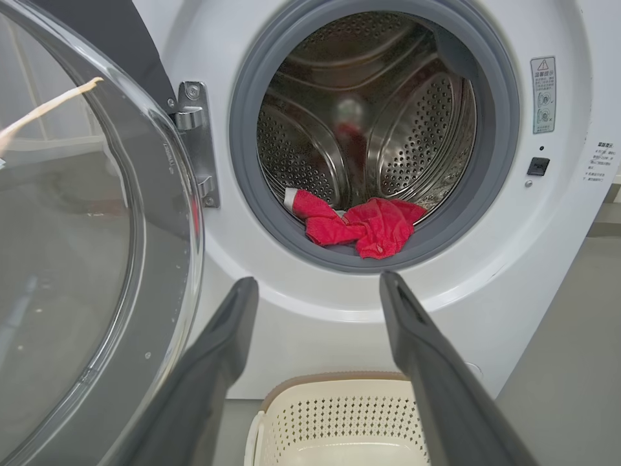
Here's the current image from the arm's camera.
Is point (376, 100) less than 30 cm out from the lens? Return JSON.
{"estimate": false}
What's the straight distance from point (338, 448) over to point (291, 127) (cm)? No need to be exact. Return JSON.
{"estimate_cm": 55}
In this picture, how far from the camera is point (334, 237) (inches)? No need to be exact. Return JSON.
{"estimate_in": 17}
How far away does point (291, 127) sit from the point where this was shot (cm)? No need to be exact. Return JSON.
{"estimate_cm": 61}
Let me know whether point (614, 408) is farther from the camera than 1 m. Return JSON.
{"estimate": false}
